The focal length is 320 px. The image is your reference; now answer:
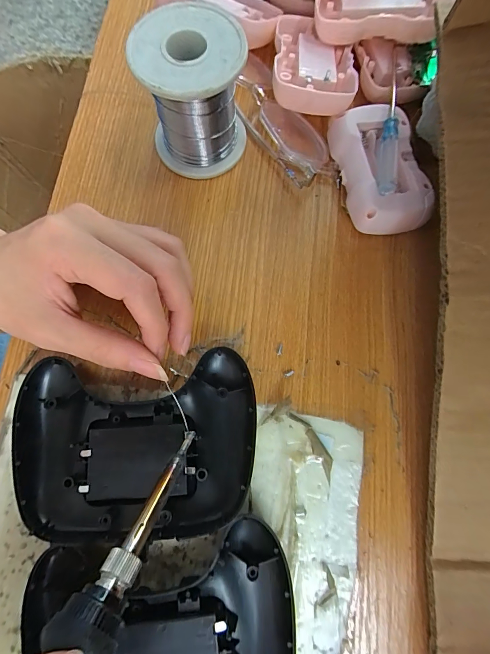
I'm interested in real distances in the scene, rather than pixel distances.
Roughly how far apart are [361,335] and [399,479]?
84 mm

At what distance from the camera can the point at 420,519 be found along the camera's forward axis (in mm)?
176

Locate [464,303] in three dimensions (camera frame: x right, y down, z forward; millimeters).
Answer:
(108, -11, 159)

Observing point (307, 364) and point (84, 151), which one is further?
point (84, 151)

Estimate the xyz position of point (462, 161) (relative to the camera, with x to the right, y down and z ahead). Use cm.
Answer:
(11.1, -8.5, 16.5)

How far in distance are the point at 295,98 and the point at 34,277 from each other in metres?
0.191

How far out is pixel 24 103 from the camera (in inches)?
23.57

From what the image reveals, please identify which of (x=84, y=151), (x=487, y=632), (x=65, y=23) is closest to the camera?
(x=487, y=632)

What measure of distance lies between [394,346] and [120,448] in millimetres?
170

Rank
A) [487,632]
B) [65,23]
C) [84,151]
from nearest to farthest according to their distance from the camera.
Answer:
[487,632]
[84,151]
[65,23]

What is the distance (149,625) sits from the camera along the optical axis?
15.1 centimetres

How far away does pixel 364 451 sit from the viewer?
182 mm

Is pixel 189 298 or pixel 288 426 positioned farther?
pixel 288 426

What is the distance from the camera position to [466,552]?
0.534ft

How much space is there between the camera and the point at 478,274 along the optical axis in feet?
0.522

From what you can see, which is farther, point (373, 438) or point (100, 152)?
point (100, 152)

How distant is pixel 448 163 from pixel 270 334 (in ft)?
0.428

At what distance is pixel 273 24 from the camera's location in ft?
0.756

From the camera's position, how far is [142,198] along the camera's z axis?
22.1 cm

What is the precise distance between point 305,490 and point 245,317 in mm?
104

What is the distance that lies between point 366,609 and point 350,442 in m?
0.082

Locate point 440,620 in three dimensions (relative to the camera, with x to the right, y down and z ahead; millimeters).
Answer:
(96, 143, 157)

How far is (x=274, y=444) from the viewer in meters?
0.182
